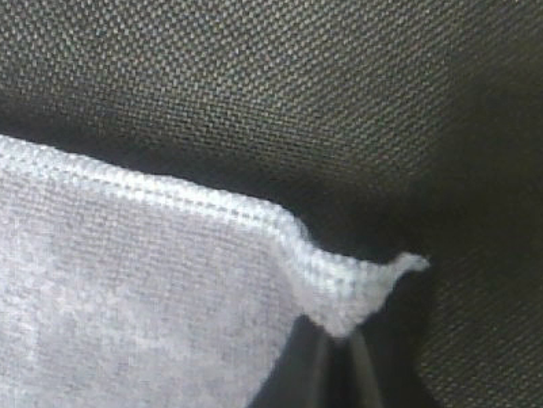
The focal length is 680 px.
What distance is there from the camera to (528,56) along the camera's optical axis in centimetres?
13.8

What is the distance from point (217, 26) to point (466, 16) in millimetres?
52

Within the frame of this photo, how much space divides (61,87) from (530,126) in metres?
0.099

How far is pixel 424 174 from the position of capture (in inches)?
5.58

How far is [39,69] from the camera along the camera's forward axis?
14.6cm

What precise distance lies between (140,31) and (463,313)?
91 mm

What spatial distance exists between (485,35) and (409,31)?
16 mm

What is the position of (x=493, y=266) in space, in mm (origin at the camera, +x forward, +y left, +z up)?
(143, -48, -13)

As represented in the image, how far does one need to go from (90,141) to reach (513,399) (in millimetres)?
107

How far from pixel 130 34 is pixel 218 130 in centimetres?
2.7

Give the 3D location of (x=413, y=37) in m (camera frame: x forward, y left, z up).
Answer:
(0.139, -0.030, 0.035)

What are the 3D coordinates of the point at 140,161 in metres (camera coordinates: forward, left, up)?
(0.146, 0.028, 0.009)

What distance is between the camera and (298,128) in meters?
0.143

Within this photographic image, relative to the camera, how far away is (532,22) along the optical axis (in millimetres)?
137

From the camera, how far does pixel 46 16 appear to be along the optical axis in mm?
145

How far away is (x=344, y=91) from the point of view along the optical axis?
141 mm

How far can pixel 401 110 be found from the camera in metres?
0.141

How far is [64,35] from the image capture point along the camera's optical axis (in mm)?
145
